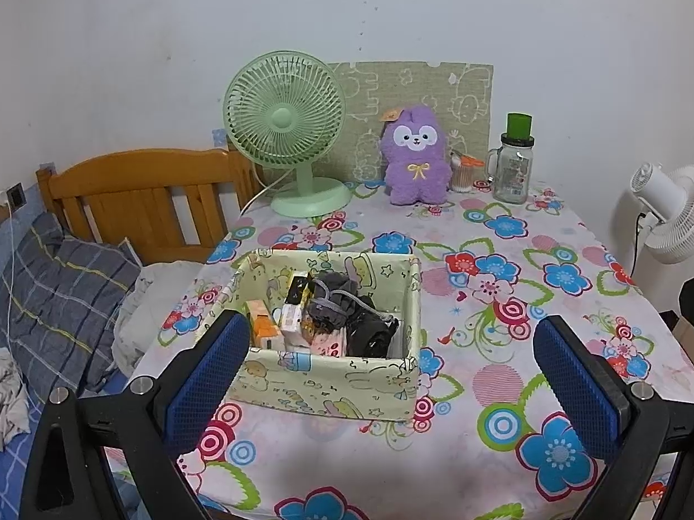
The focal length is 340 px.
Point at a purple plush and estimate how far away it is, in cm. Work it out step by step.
Location: (417, 154)
Opposite edges: (384, 161), (447, 151)
Size in pixels = √((447 - 384)² + (161 - 151)²) = 64 px
Real size ≈ 13.5 cm
Distance from the camera = focal length · real size / size in pixels = 340 · 13.5 / 64 = 71.7 cm
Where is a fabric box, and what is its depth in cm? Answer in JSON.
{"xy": [329, 378], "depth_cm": 25.4}
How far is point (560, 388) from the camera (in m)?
0.085
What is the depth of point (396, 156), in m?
0.701
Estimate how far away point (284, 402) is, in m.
0.280
